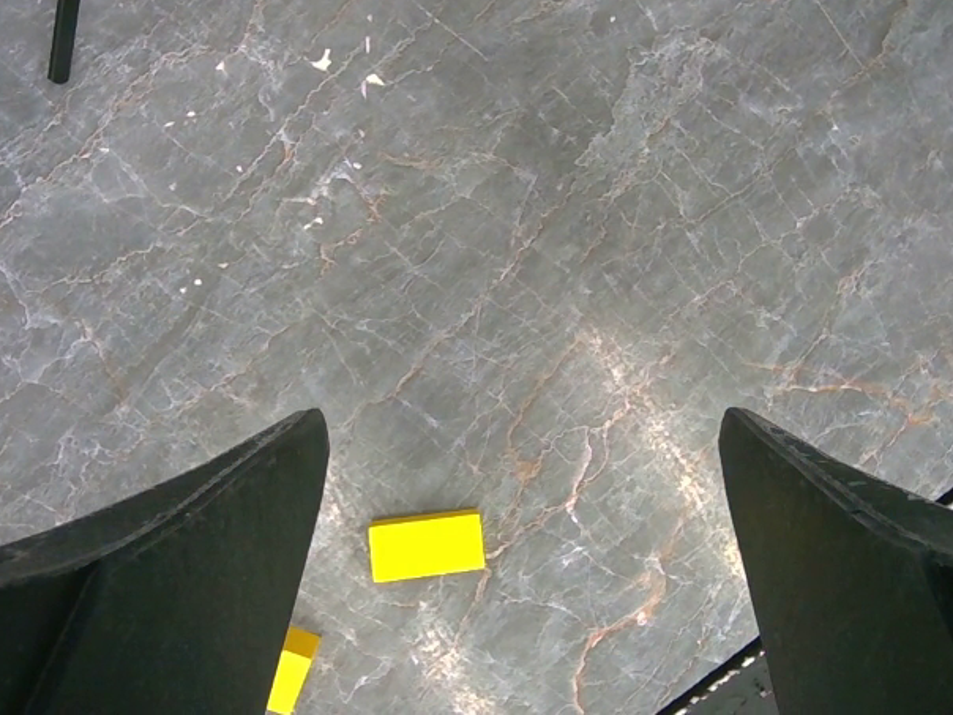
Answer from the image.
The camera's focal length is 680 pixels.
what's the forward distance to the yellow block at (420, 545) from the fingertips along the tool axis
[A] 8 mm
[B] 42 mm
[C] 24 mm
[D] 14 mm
[B] 42 mm
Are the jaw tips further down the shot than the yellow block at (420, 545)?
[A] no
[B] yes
[A] no
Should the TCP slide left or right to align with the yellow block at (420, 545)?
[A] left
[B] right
[A] left
